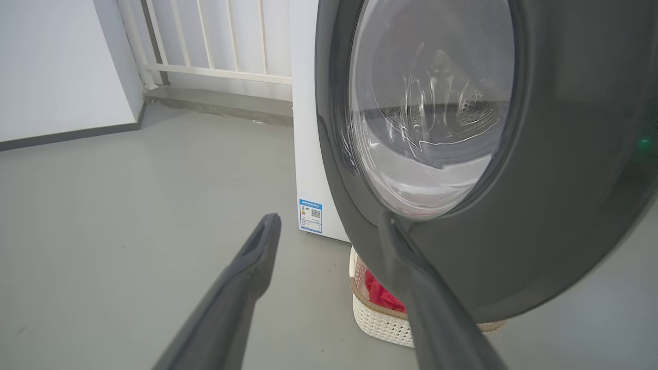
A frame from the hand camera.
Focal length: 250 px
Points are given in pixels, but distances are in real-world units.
need distance the spot at pixel (171, 247) to the spot at pixel (290, 278)
Answer: Close to 36.4 cm.
What's the distance to the spot at pixel (108, 328) from the camera position?
Answer: Approximately 52.4 cm.
What's the range from the camera to the spot at pixel (211, 208)?
Answer: Close to 85.5 cm.
How far is the spot at pixel (280, 273) from me, looking through this camera?
Answer: I'd say 67.8 cm.
How far into the scene is the spot at pixel (546, 328), counting from the camera?
Answer: 59.6 cm or so.
What distance separates the spot at pixel (290, 278) from the camera?
Answer: Its depth is about 67.0 cm.
